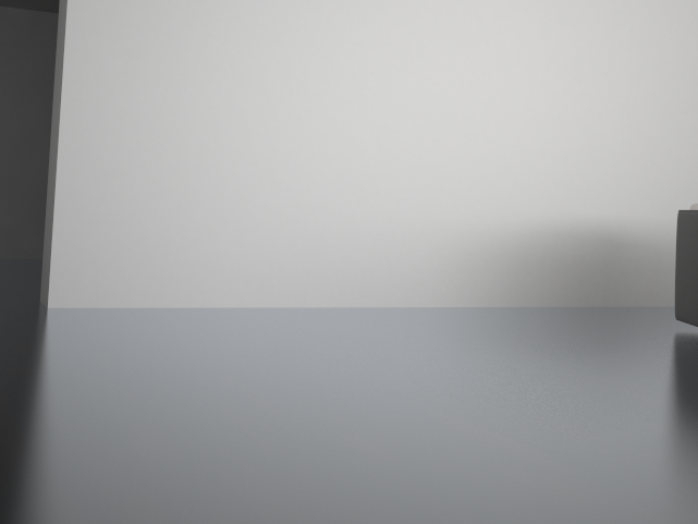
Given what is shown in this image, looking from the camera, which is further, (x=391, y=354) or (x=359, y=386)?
(x=391, y=354)

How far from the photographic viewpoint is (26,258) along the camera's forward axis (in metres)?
8.80

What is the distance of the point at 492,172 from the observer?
6.09 meters

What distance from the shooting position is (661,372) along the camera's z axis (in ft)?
12.4

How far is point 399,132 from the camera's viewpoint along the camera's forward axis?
19.0 ft

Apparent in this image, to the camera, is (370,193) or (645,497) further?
(370,193)

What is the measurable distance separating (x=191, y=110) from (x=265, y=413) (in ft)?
9.48

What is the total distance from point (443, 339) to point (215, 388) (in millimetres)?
1652

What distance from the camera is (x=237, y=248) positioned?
5429mm

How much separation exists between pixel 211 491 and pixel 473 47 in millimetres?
4507

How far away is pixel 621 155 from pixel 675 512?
4854 mm

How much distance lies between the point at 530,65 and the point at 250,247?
87.8 inches

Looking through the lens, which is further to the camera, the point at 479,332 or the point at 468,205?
the point at 468,205

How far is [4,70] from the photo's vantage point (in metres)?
8.58

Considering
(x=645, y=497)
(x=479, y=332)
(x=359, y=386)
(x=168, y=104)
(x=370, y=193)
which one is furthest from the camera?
(x=370, y=193)

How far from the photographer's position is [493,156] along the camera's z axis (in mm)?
6088

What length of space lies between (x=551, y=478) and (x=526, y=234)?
4156mm

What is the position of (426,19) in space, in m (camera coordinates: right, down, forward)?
(0.48, -1.50, 5.82)

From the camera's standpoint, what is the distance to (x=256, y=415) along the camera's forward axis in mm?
2702

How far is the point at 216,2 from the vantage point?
17.3 ft

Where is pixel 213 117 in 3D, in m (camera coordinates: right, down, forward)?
(-0.75, -0.81, 5.32)

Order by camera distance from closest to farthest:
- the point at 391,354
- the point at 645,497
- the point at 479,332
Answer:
the point at 645,497 → the point at 391,354 → the point at 479,332

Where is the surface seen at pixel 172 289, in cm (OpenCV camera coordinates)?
(-96, 14, 529)
